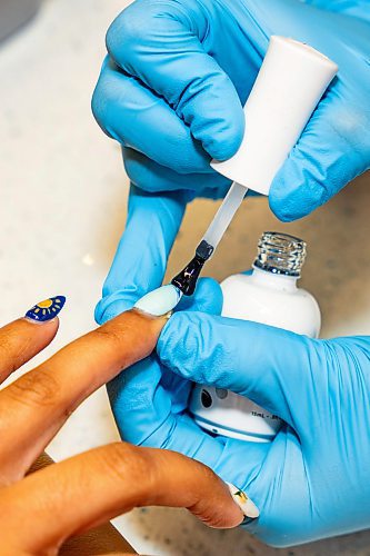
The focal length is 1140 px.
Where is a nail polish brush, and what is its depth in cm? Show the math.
Position in the image: (265, 136)
Endpoints: (185, 294), (309, 47)
Size in pixels = √((309 - 185)² + (294 - 47)²) = 276 px
Real size ≈ 6.4 cm
Distance from the camera = focal length × real size / size in pixels = 1140 × 6.4 / 276 = 26.4 cm
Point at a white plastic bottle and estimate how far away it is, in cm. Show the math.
Position in the image: (266, 309)
Endpoints: (228, 436), (290, 236)
Size in pixels = √((290 - 228)² + (436 - 236)²) = 209 px
Real size ≈ 5.2 cm
Distance from the camera = focal length × real size / size in pixels = 1140 × 5.2 / 209 = 28.4 cm
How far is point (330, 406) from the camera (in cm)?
27.1
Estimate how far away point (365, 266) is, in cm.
34.7
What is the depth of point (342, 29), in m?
0.293
